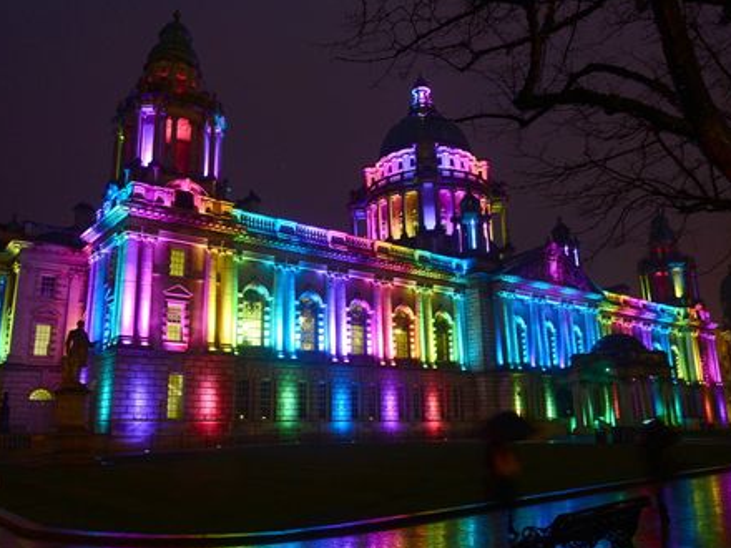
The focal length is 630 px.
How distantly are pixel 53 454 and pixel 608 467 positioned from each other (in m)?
21.5

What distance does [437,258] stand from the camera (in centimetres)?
5503

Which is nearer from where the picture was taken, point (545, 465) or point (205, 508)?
point (205, 508)

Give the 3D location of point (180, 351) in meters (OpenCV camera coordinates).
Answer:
(-11.15, 4.64, 37.62)

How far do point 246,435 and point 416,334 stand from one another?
18663 mm

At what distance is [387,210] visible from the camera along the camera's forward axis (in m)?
72.7

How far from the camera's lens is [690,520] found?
12.8 m

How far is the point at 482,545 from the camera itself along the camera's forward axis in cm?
1060

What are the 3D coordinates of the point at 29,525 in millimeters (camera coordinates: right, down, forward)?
(-6463, 4833, 11900)

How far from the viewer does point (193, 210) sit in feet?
131

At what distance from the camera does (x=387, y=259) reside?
51190 millimetres

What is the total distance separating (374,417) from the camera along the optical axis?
155 feet

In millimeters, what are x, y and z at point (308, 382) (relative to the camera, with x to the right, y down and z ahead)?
(-4020, 7594, 43967)

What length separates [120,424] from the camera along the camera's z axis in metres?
33.9

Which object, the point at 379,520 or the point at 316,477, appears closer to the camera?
the point at 379,520

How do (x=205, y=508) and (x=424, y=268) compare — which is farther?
(x=424, y=268)

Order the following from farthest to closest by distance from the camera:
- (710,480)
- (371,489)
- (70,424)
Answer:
(70,424) → (710,480) → (371,489)

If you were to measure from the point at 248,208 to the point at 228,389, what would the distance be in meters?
18.6

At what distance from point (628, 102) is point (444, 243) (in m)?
58.3

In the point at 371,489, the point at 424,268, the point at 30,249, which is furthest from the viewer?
the point at 424,268

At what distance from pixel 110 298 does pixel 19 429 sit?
11514 mm

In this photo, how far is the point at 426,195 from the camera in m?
69.4

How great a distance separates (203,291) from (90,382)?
863cm
